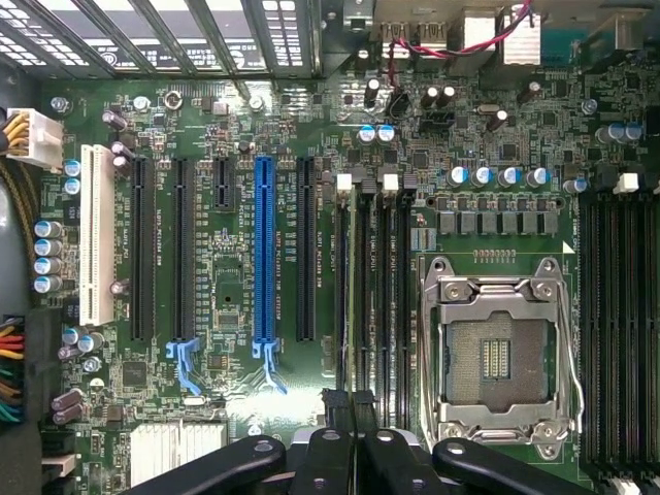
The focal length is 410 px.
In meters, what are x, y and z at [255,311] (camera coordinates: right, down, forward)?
(-0.036, 0.029, 0.200)

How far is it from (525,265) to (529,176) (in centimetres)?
4.5

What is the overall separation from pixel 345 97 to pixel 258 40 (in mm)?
54

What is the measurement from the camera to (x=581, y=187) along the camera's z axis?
202mm

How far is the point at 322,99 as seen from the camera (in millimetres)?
208

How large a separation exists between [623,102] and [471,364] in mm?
158

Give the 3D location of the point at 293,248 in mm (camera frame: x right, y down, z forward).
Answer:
(-18, -2, 207)

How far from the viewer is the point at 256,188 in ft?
0.655

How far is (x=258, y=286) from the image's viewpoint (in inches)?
7.91

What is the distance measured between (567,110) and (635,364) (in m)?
0.136

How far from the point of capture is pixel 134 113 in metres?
0.207

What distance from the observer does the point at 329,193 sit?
0.680ft

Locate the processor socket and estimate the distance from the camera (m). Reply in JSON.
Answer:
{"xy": [500, 356], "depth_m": 0.204}

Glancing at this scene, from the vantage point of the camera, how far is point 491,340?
204 millimetres

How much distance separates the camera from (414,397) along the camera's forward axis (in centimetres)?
20.5
